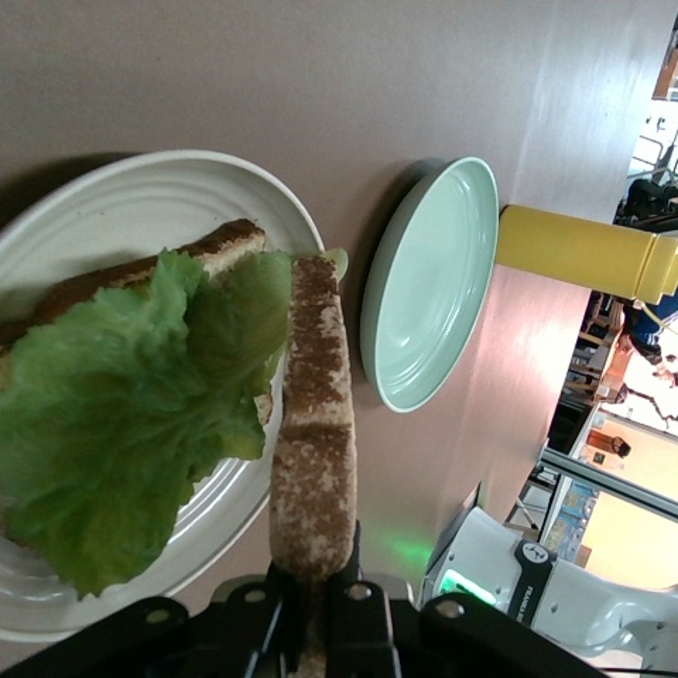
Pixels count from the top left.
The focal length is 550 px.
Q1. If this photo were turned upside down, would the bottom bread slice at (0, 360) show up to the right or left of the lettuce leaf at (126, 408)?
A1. right

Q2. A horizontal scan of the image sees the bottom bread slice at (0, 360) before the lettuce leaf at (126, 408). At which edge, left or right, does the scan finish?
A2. right

